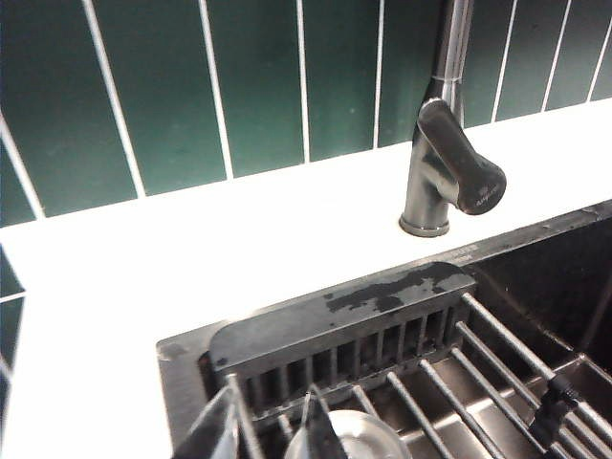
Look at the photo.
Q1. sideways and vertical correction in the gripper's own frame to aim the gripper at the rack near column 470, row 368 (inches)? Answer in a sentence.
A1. It's 5.4 in to the right and 7.7 in down in the gripper's frame.

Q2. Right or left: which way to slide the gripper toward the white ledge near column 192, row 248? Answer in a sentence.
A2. The white ledge near column 192, row 248 lies to the gripper's left.

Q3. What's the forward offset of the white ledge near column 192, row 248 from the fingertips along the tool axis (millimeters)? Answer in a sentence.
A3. Only counting the approach direction, the white ledge near column 192, row 248 is forward of the fingertip plane by 282 mm.

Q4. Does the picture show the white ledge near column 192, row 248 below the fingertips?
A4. No.

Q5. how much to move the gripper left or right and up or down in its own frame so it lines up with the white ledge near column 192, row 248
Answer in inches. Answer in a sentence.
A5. It's 4.2 in to the left and 5.2 in down in the gripper's frame.

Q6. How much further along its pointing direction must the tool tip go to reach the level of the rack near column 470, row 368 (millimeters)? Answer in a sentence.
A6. Only counting the approach direction, the rack near column 470, row 368 is forward of the fingertip plane by 196 mm.

